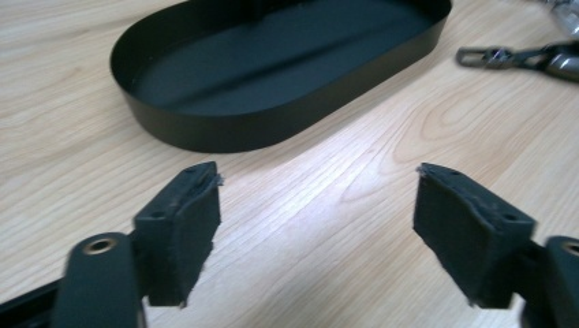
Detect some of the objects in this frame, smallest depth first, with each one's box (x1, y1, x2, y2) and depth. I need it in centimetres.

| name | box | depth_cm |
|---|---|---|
| black tool | [0, 163, 221, 328] | 6.5 |
| black tool | [414, 164, 579, 328] | 8.0 |
| black oval tray | [111, 0, 452, 153] | 22.7 |
| black tool | [456, 41, 579, 82] | 22.7 |

